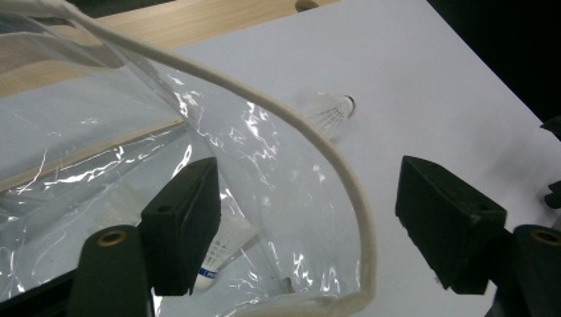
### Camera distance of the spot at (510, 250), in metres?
0.063 m.

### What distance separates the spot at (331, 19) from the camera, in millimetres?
485 mm.

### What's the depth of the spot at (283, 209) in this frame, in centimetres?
33.8 cm.

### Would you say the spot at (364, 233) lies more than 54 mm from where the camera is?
Yes.

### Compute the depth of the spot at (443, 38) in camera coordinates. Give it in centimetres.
54.2 cm.

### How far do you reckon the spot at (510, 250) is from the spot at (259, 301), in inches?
10.6 in.

